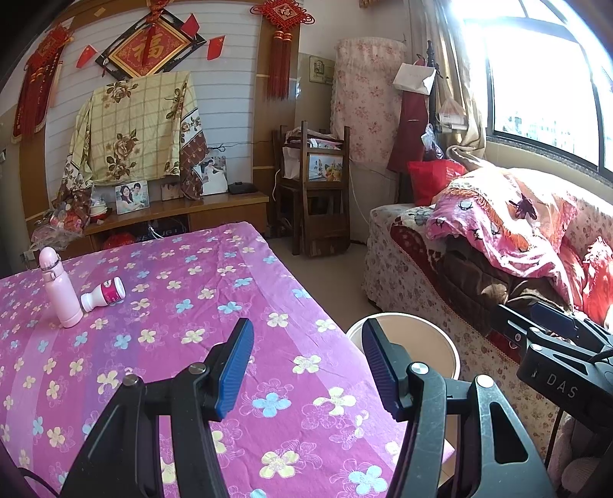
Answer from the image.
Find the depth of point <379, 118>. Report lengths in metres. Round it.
1.44
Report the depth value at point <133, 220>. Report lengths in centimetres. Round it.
115
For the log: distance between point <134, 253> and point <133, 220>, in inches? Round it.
31
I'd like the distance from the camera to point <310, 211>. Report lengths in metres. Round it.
1.58
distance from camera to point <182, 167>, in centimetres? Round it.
124
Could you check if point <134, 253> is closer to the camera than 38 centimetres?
No.
